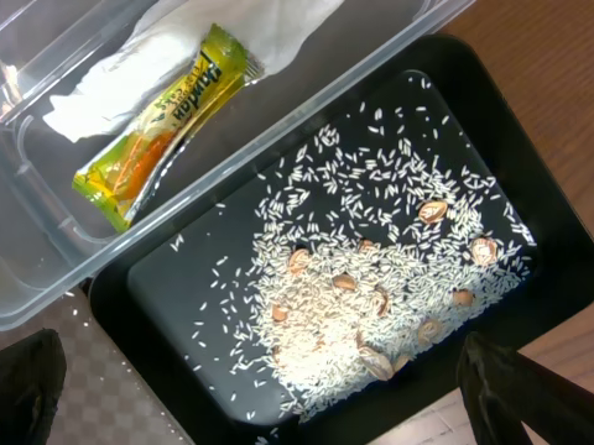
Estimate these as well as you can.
closer to the fingers: the black tray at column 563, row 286 or the snack wrapper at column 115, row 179
Answer in a sentence.
Comparing distances from the fingertips to the black tray and to the snack wrapper, the shorter one belongs to the snack wrapper.

